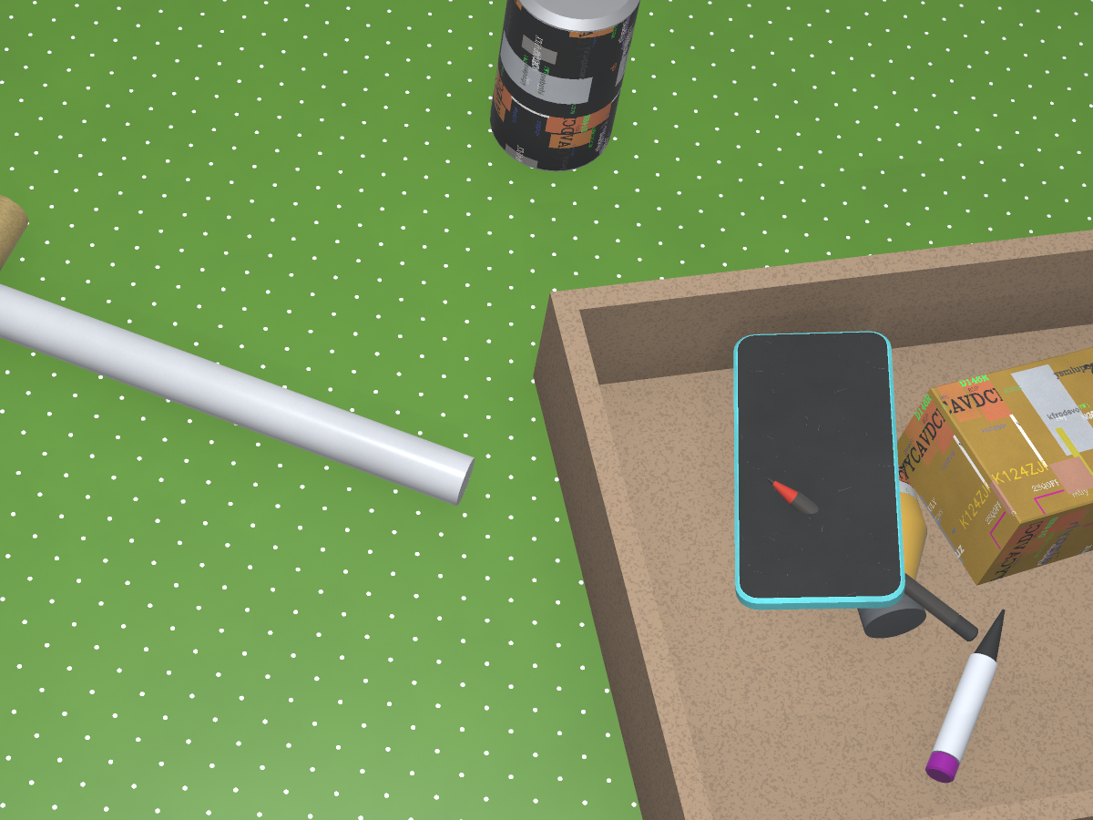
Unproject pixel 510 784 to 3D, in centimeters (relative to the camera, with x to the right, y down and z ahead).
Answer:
(-1.6, 17.1, 109.2)

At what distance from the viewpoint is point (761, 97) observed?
1.32m

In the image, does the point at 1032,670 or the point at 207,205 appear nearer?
the point at 1032,670

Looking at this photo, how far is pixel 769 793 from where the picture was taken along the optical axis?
110.1 cm

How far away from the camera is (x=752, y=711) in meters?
1.12

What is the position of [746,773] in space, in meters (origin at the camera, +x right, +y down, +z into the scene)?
(0.092, 0.168, 1.105)

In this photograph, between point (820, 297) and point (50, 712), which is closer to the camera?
point (50, 712)

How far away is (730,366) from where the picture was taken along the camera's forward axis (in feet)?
4.00

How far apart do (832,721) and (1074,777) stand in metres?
0.12

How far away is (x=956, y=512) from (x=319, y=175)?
15.15 inches

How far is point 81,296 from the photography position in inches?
47.41

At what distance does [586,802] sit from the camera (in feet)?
3.58

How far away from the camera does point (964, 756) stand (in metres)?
1.12

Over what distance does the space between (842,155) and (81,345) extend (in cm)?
42.8

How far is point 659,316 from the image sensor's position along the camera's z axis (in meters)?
1.16

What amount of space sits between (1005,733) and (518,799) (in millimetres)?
234

